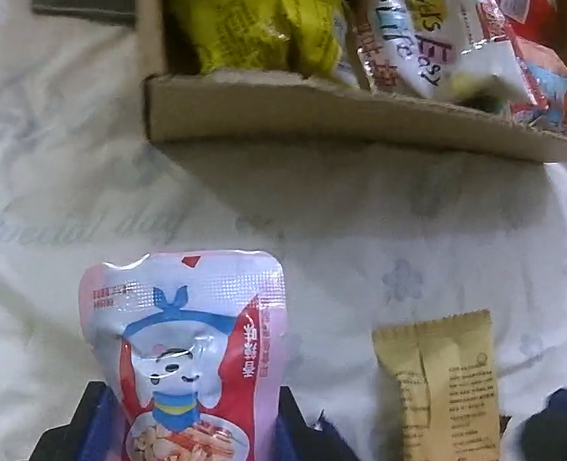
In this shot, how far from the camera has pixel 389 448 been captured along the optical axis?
164mm

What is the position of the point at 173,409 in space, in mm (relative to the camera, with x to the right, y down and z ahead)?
(-25, 43, 89)

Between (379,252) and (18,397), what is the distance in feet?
0.568

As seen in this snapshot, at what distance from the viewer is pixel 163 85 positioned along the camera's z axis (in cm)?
9.3

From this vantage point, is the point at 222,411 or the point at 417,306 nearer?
the point at 222,411

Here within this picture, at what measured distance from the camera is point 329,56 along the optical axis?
0.526ft

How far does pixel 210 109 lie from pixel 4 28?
6.74 inches

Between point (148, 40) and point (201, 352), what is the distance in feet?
0.256

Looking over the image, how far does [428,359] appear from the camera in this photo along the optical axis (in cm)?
16.6

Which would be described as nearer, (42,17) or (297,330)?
(297,330)

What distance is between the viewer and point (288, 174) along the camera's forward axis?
7.58 inches

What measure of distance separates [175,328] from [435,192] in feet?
0.561

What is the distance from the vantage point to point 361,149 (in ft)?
0.689

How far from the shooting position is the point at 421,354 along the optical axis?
16.8 centimetres

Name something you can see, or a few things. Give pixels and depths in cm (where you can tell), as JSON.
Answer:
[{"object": "cardboard box", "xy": [318, 111]}, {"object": "gold snack packet", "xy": [444, 398], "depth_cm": 15.5}]

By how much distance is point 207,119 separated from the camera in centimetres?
14.2

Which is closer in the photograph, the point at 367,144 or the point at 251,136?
the point at 251,136

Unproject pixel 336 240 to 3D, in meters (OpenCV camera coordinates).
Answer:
(0.025, 0.004, 0.189)
